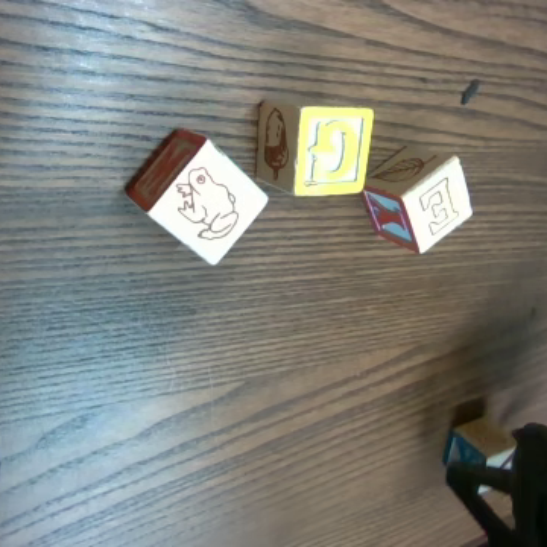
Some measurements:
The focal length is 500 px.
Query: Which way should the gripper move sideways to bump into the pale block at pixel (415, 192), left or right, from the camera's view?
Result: Right.
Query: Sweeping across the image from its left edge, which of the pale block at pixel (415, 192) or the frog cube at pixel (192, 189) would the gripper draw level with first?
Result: The frog cube.
